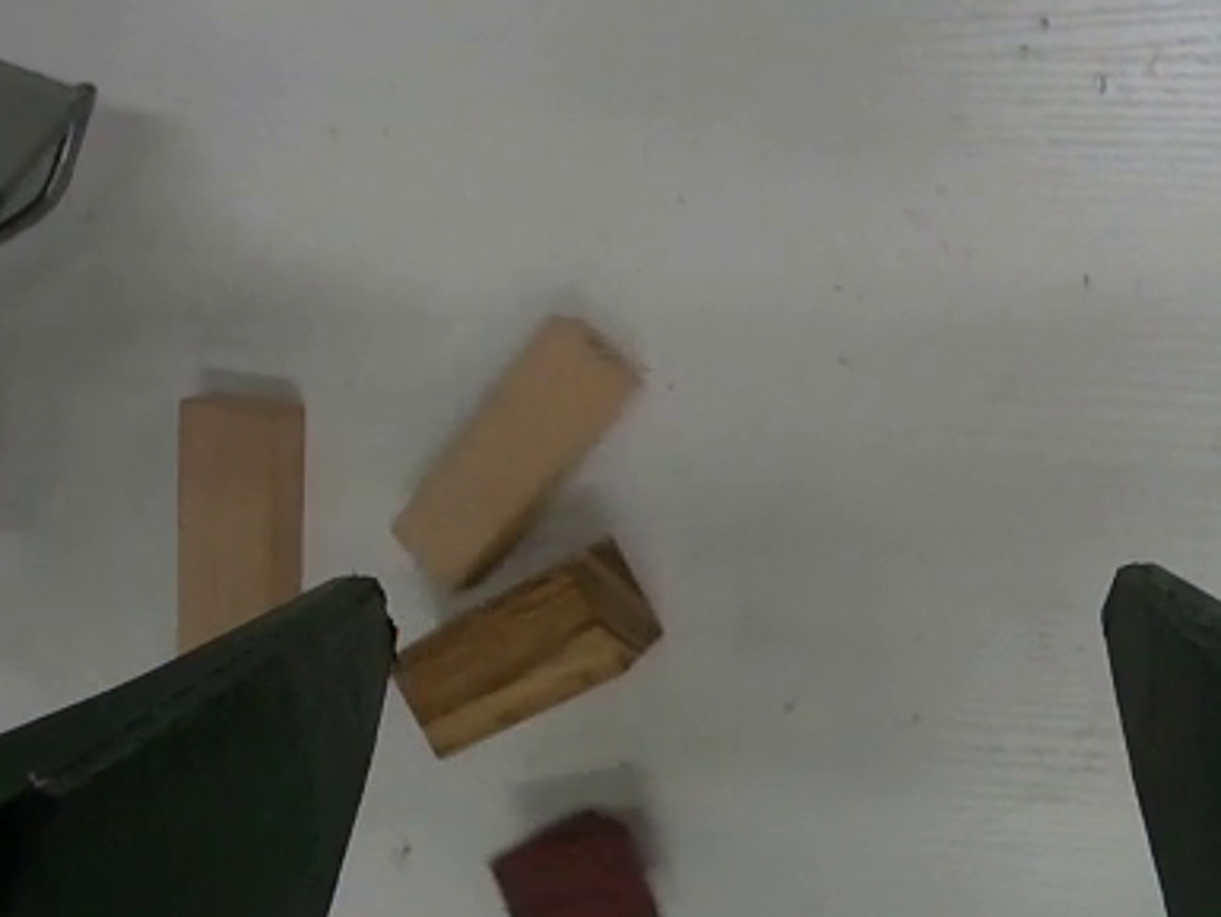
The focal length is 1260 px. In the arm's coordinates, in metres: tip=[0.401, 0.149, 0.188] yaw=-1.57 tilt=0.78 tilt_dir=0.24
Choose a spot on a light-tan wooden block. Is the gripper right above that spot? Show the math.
Light-tan wooden block: pixel (236, 442)
Spot straight below the gripper: (924, 436)
Offset right in the image ≈ -0.182 m
Offset up in the image ≈ -0.002 m
Image right, in the arm's axes = (cos(yaw), sin(yaw)) = (cos(-1.57), sin(-1.57)) = (0.001, -1.000)
Image up, in the arm's axes = (-sin(yaw), cos(yaw)) = (1.000, 0.001)
Move = offset right × image right + offset up × image up = -0.182 × (0.001, -1.000) + (-0.002) × (1.000, 0.001) = (-0.002, 0.182) m
New position = tip + move = (0.401, 0.149) + (-0.002, 0.182) = (0.399, 0.331) m
Length of the move = √((-0.002)² + 0.182²) = 0.182 m
Lined up (within 0.02 m)? 0.182 ≥ 0.02, so no
